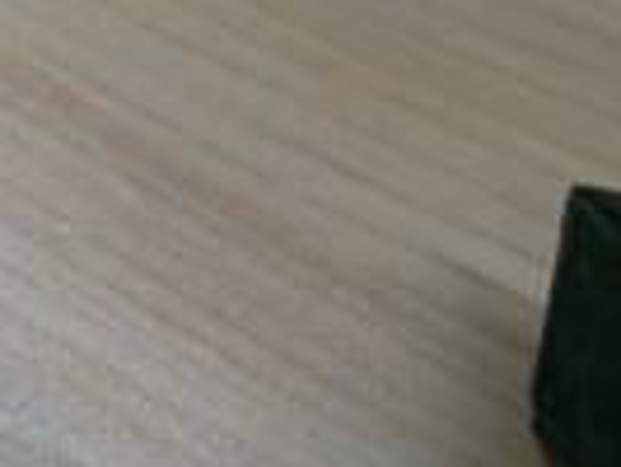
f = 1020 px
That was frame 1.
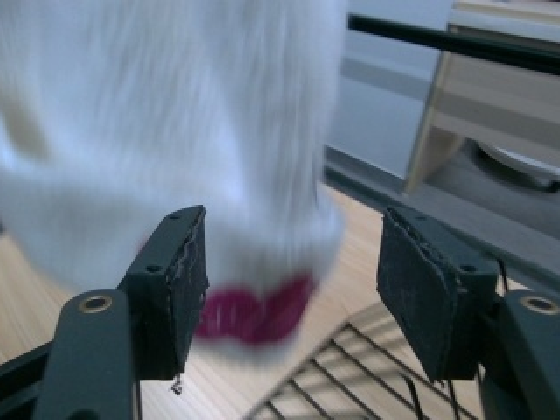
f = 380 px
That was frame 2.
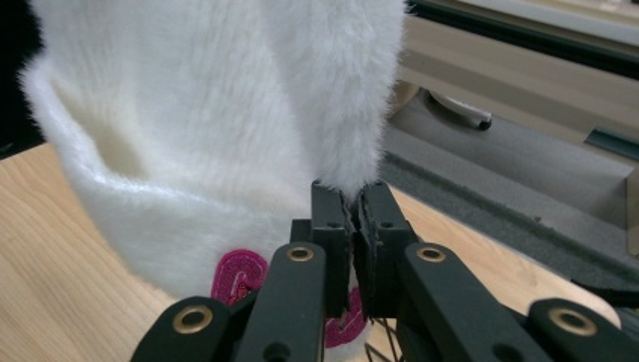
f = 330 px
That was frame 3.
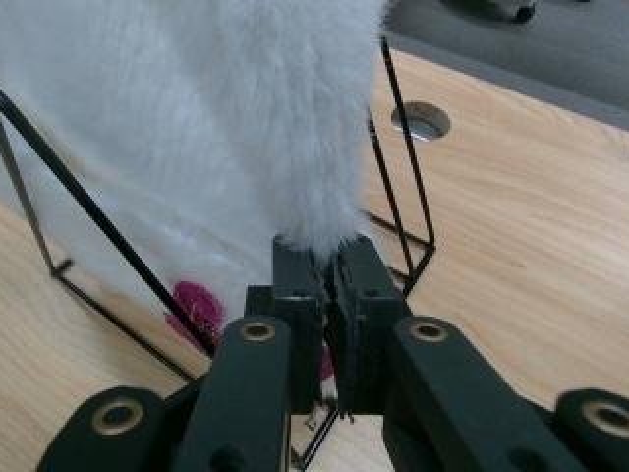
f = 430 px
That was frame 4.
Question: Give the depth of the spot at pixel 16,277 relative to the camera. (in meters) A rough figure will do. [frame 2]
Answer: 0.45

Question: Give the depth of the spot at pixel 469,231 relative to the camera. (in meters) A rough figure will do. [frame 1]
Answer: 0.12

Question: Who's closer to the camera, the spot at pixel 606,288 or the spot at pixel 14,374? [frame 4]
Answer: spot at pixel 14,374

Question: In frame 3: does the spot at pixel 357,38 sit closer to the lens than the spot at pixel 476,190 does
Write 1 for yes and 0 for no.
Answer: 1

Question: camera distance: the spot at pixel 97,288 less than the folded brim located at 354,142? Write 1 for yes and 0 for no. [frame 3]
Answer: 0

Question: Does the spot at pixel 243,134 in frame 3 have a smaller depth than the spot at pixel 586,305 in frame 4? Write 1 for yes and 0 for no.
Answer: 1

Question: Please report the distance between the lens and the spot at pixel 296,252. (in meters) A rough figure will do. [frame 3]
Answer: 0.07

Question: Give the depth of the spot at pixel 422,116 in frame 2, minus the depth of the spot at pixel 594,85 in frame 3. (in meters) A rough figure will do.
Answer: 0.39

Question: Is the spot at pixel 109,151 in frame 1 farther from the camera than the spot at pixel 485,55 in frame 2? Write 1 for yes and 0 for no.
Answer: 0

